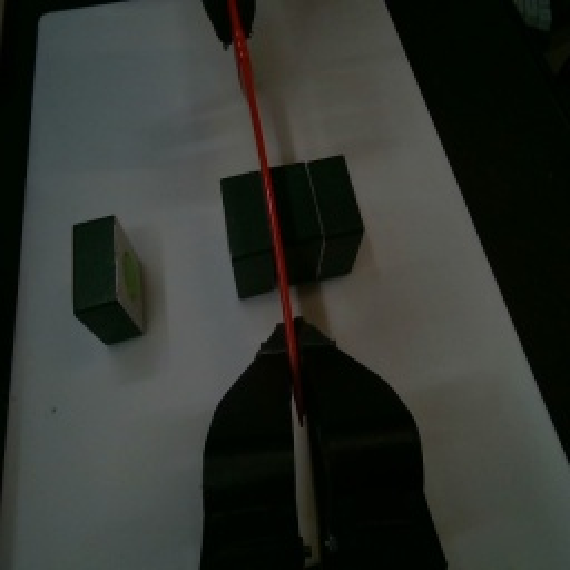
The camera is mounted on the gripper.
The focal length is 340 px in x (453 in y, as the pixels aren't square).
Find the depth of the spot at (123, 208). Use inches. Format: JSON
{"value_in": 7.4}
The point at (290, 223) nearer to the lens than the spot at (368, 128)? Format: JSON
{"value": true}
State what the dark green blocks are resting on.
A pale, flat board-like surface
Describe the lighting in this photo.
Dim and underexposed
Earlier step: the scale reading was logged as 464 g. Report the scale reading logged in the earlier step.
464 g
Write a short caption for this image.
A gripper holds a thin red object above dark green blocks on a pale surface.
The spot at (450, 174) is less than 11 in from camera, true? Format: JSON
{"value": true}
